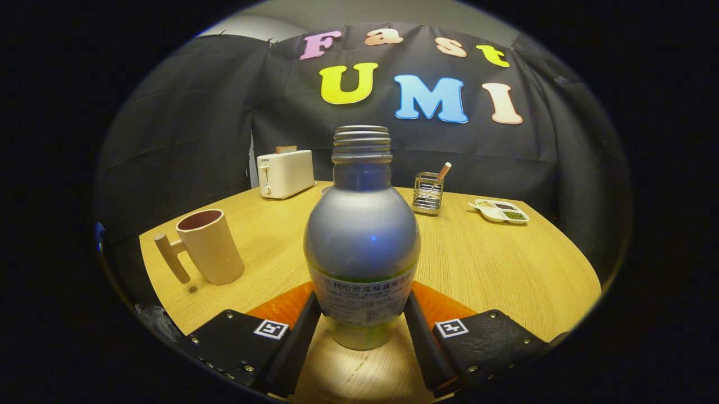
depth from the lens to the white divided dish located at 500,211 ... 15.5 inches
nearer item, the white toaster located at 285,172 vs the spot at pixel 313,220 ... the spot at pixel 313,220
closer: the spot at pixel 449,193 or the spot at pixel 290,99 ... the spot at pixel 449,193
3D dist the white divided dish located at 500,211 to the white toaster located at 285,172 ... 26.0 inches
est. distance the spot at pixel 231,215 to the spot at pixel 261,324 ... 21.3 inches
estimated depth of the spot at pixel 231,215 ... 18.4 inches
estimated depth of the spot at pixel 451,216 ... 16.4 inches
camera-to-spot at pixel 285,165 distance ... 21.9 inches
